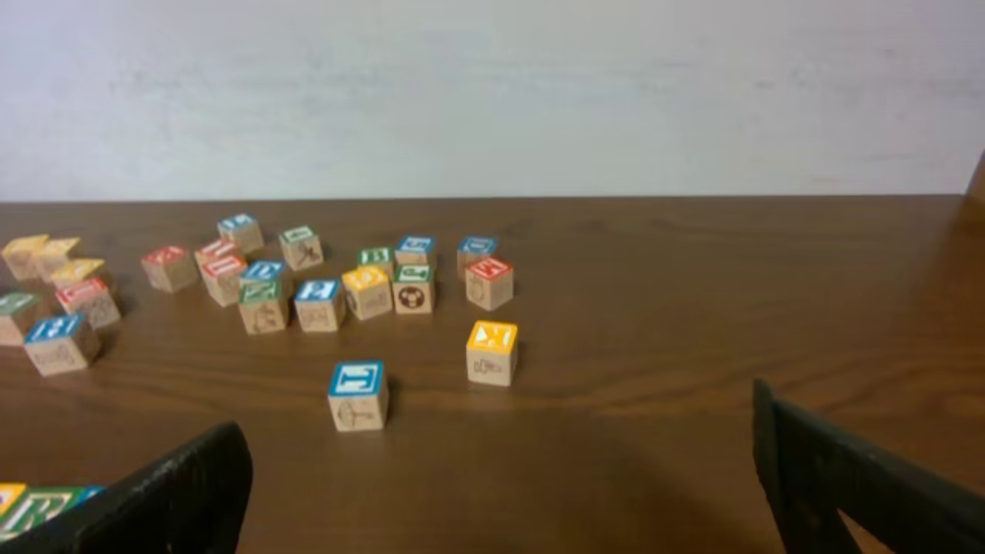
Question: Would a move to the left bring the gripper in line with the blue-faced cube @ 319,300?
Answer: Yep.

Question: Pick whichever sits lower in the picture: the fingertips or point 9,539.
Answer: In the picture, point 9,539 appears lower than the fingertips.

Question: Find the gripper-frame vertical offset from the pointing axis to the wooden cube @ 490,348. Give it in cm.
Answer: The up/down offset of the wooden cube @ 490,348 from the tool axis, in gripper coordinates, is 11.0 centimeters down.

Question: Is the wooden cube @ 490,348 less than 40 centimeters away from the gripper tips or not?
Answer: Yep.

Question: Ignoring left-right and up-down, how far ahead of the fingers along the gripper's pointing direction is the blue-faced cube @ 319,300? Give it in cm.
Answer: Around 26.4 centimeters to go.

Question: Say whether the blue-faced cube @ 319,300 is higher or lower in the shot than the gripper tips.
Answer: In the shot, the blue-faced cube @ 319,300 appears higher than the gripper tips.

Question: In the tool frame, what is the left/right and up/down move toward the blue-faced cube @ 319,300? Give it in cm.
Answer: You'd move 12.9 centimeters to the left and 10.4 centimeters down.

